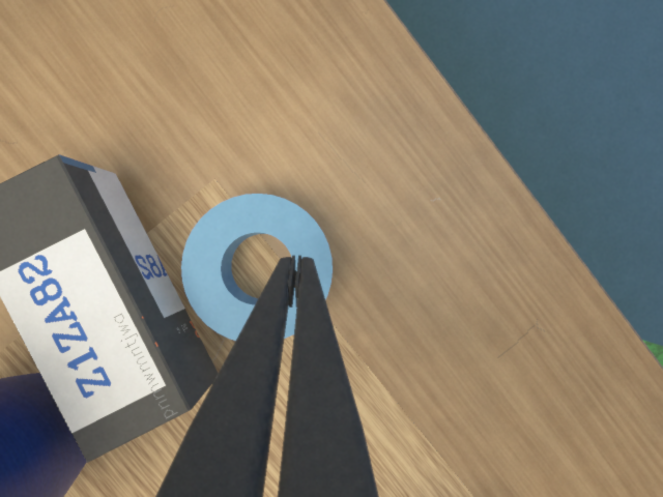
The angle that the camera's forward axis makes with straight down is 1°.
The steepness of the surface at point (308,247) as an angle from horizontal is 0°.
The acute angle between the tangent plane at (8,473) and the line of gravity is 6°.
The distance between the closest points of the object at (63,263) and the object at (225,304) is 10 millimeters.
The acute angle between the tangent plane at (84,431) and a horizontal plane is 0°.
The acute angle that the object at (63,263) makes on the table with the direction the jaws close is 63°.
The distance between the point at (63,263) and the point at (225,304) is 62 millimeters.
